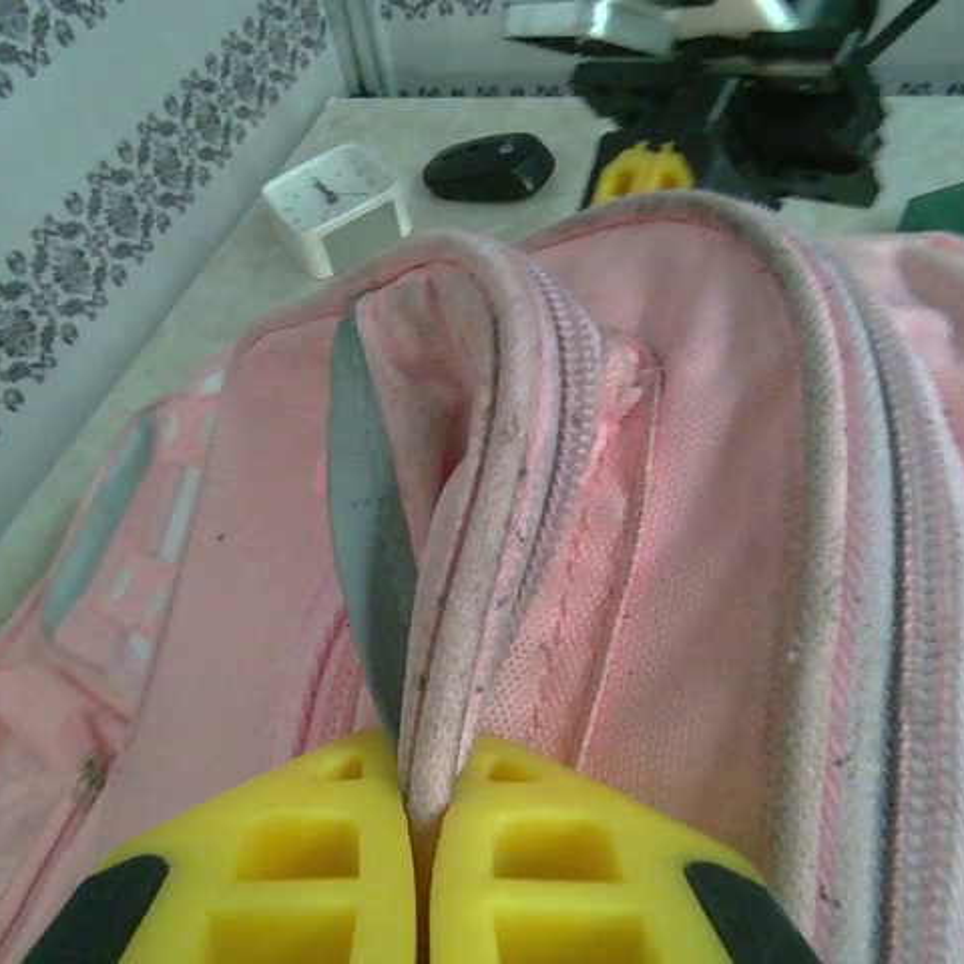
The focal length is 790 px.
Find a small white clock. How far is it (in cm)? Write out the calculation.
Pixel: (338, 209)
Edge pixels: (281, 237), (396, 180)
Apparent size = √((396 - 281)² + (237 - 180)²) = 128 px
True size ≈ 9.0 cm
Depth = focal length · true size / apparent size = 790 · 9.0 / 128 = 55.5 cm
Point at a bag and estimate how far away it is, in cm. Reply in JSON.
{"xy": [673, 497], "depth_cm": 10.0}
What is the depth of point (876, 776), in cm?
7.6
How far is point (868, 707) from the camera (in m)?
0.078
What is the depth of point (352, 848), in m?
0.071
